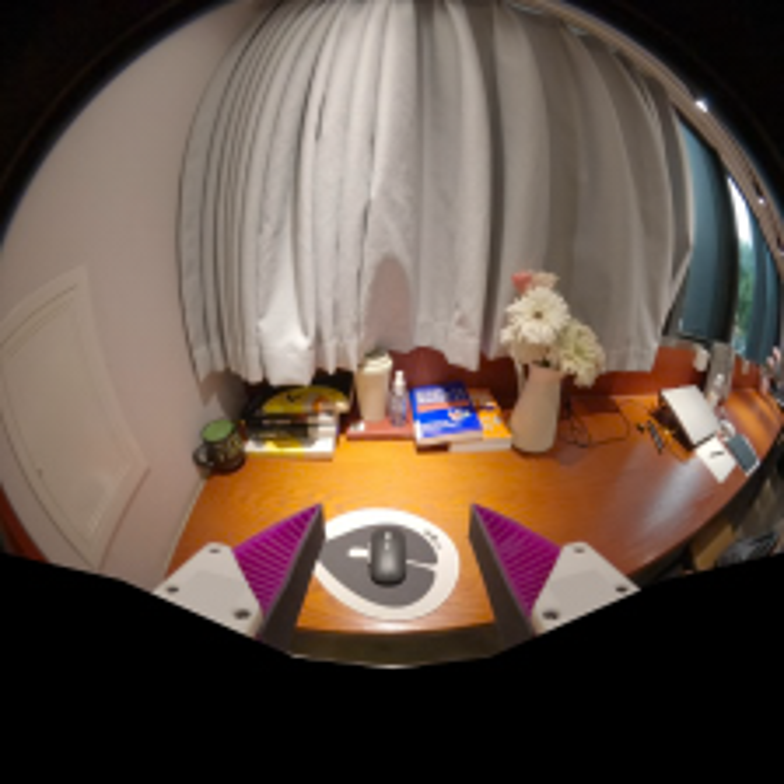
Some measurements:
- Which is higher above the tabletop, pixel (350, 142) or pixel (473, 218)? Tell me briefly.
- Pixel (350, 142) is higher.
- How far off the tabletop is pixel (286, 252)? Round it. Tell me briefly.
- Its height is 17 inches.
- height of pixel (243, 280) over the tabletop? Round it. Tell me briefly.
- It's 16 inches up.
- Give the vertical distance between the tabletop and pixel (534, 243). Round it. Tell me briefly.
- Its height is 18 inches.
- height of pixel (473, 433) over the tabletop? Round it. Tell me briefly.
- Its height is 2 inches.
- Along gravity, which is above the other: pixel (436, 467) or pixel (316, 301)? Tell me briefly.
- It's pixel (316, 301).
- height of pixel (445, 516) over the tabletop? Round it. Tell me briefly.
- It's 0 inches up.
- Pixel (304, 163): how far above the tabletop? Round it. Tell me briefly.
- Its height is 24 inches.
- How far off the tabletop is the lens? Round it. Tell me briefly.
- The camera is at 19 inches.
